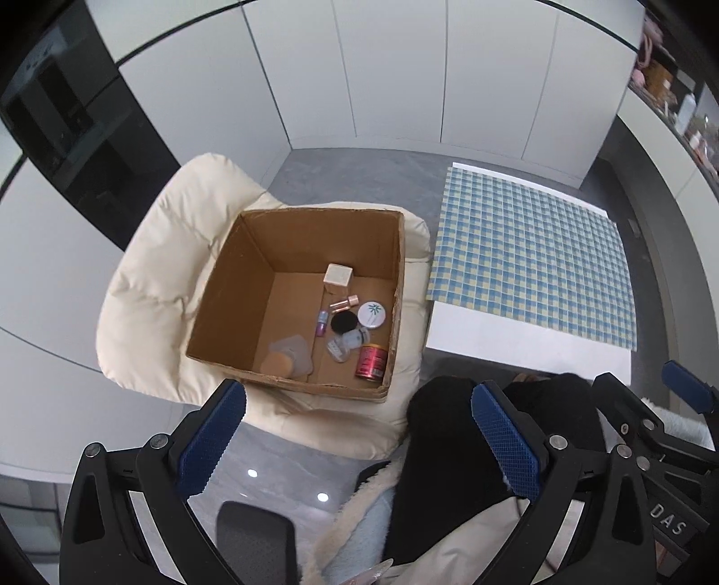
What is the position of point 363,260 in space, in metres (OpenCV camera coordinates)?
(0.011, -0.092, 0.553)

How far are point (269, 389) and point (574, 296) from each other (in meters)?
0.695

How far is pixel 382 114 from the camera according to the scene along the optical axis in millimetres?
1174

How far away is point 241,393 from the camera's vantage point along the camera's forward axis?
10.5cm

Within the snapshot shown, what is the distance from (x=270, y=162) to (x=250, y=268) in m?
1.103

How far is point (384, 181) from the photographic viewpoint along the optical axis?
1280 millimetres

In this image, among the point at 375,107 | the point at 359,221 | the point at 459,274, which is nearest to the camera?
the point at 359,221

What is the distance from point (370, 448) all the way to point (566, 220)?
0.738 metres

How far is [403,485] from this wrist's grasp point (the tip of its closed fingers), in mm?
331

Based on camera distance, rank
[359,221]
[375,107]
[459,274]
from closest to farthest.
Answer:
[359,221], [459,274], [375,107]

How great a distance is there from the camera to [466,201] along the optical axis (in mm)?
624

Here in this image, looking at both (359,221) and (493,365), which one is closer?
(359,221)

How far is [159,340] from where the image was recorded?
38.8cm

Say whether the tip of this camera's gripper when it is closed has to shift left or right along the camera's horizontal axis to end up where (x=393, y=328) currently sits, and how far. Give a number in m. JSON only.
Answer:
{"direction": "right", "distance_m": 0.046}

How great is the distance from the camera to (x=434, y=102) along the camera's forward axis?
40.59 inches

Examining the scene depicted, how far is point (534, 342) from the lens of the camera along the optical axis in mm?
475

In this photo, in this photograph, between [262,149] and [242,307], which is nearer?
[242,307]

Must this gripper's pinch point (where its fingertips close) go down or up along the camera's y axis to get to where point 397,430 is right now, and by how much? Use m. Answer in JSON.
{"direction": "down", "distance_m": 0.197}

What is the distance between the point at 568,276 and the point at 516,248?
0.499 ft

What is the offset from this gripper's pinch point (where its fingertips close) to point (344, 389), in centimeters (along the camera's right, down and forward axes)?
(-1.6, 6.4, 18.6)

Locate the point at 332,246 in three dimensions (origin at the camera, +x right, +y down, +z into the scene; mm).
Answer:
(-50, -114, 523)

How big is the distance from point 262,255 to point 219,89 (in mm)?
888

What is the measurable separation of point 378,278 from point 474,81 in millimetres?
1092

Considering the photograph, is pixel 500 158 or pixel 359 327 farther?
pixel 500 158

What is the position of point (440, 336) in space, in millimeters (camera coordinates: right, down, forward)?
(155, 58, 504)

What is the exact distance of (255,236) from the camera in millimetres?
512

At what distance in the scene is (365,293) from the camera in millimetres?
597
